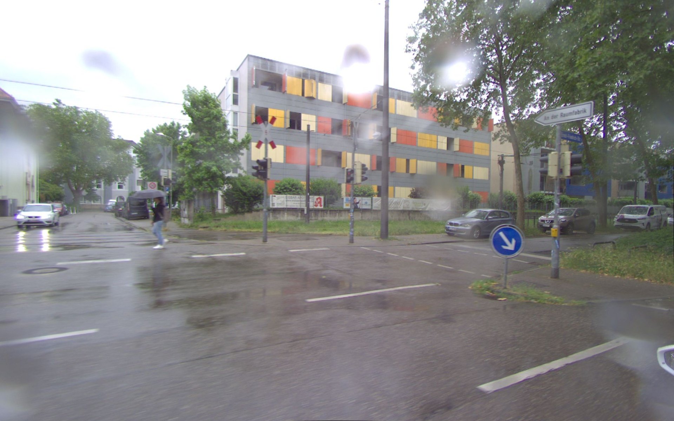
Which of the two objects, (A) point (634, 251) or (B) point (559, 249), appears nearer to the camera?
(B) point (559, 249)

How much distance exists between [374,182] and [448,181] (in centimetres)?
1038

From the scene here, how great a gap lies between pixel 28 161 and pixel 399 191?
160ft

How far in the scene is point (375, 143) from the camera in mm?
33089

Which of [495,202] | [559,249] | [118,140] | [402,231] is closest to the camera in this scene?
[559,249]

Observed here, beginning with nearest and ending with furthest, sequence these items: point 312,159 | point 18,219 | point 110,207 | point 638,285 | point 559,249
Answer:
point 559,249
point 638,285
point 18,219
point 312,159
point 110,207

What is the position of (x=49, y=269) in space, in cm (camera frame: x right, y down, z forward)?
(-627, 117, 746)

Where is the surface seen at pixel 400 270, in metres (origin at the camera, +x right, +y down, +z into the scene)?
(1.49, 1.34, 8.43)

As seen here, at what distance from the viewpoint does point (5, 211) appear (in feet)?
116

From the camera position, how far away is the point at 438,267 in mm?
7686

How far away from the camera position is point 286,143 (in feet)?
93.8

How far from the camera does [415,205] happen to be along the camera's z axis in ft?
96.5

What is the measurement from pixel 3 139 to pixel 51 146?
3362cm

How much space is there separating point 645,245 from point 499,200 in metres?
23.2

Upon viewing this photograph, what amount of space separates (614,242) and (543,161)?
635 centimetres

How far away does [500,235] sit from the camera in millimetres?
7307

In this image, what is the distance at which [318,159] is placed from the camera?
29509 millimetres

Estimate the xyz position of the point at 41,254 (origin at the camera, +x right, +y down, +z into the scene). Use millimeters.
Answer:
(-7756, 1038, 9009)

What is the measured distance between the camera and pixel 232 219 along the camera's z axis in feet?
69.1

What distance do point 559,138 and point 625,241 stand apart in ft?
21.1

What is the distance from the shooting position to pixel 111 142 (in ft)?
244

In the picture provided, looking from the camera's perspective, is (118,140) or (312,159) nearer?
(312,159)
